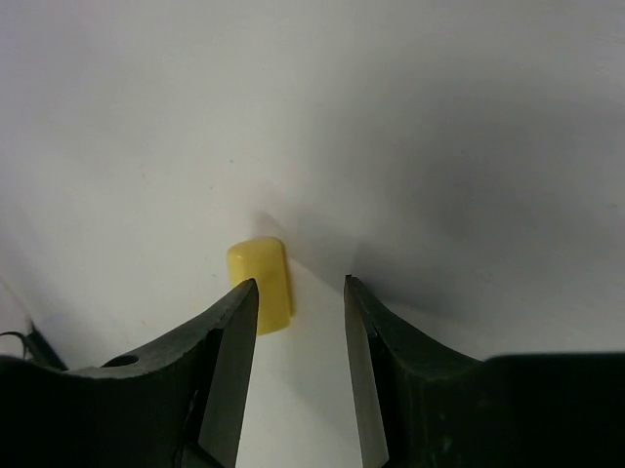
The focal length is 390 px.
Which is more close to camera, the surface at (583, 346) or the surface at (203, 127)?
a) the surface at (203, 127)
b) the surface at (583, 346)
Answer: b) the surface at (583, 346)
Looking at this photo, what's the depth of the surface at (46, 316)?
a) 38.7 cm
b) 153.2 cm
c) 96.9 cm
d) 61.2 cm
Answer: a) 38.7 cm
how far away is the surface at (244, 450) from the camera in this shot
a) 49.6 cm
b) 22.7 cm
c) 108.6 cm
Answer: b) 22.7 cm
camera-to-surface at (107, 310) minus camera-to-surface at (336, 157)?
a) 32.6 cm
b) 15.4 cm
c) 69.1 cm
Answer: b) 15.4 cm
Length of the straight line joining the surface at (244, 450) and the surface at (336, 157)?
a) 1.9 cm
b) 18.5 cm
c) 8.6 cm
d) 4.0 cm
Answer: b) 18.5 cm
